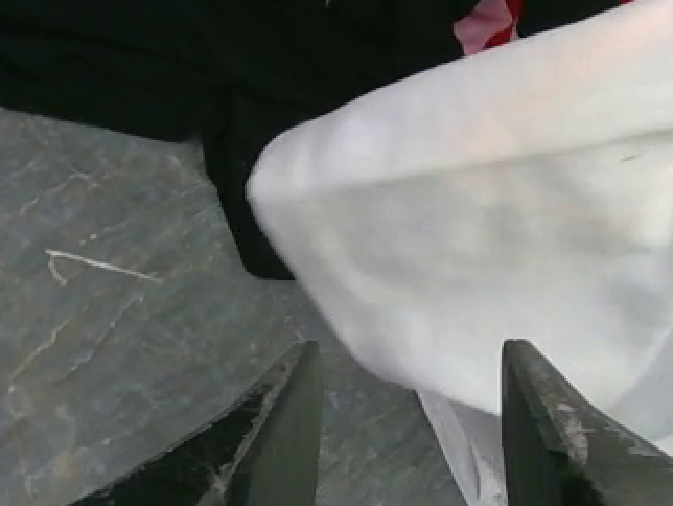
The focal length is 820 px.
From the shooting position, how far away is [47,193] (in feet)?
1.730

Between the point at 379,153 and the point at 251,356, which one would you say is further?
the point at 251,356

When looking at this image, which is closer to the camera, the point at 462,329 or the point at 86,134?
the point at 462,329

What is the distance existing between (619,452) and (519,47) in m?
0.121

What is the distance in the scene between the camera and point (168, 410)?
47.7cm

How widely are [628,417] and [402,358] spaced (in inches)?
3.26

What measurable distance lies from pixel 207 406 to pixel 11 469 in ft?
0.347

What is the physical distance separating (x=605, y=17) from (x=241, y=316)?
0.364m

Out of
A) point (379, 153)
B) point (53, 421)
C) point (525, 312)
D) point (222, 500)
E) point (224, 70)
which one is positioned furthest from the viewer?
point (224, 70)

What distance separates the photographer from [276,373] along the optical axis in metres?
0.125

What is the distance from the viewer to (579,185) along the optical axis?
19.8 cm

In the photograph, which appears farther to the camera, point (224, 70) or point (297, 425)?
point (224, 70)

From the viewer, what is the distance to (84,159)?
545 mm

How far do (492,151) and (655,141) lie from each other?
40 mm

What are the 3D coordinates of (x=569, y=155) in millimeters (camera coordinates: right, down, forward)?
(56, -23, 192)

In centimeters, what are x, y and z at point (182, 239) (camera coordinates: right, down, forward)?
(-9.6, -0.9, 53.1)

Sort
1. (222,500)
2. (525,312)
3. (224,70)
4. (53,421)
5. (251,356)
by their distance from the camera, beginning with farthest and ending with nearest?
(224,70), (251,356), (53,421), (525,312), (222,500)

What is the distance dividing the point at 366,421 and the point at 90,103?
27.6 centimetres

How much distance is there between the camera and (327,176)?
0.201 metres

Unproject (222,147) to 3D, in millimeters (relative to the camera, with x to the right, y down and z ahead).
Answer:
(-73, -69, 544)

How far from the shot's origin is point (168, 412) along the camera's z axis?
476mm

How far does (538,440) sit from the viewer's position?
98 mm

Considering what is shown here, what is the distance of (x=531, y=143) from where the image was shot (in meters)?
0.190
